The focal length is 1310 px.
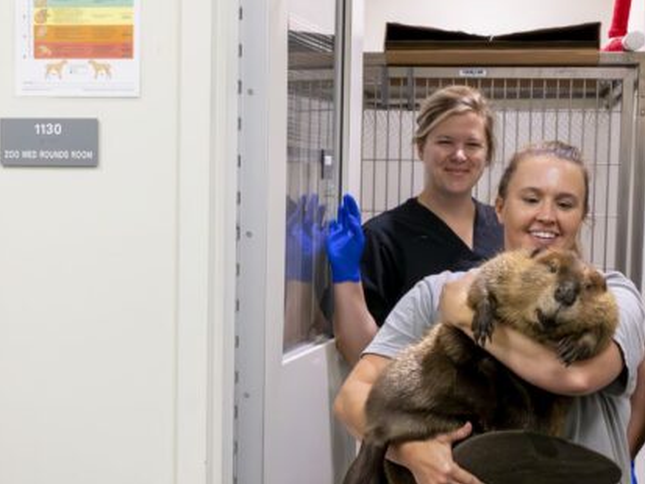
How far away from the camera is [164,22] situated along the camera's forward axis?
7.20ft

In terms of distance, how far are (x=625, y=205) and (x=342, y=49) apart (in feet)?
4.05

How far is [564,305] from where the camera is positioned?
2252 mm

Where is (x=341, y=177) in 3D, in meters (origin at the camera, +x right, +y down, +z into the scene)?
(0.04, -0.16, 3.24)

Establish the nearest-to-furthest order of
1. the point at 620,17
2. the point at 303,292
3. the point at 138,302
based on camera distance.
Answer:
the point at 138,302
the point at 303,292
the point at 620,17

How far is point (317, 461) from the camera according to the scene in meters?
2.91

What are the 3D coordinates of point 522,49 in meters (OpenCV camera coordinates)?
(0.59, -0.56, 3.96)

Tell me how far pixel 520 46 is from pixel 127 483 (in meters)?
2.25

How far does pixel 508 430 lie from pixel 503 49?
1.88 meters

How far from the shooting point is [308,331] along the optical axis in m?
2.92

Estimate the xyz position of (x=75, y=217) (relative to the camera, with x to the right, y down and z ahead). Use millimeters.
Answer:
(-418, -41, 2216)

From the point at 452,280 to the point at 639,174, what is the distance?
65.8 inches

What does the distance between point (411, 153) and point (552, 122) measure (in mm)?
435

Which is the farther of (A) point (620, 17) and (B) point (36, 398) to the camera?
(A) point (620, 17)

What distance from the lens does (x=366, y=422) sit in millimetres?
2503

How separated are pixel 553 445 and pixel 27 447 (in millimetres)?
907

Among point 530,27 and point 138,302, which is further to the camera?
point 530,27

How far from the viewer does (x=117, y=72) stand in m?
2.21

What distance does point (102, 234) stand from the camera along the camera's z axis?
7.25 feet

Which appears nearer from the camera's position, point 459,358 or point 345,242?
point 459,358

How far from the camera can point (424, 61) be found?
394 centimetres

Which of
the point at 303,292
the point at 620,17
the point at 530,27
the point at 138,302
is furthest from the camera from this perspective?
the point at 530,27

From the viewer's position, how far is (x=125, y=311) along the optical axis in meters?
2.21
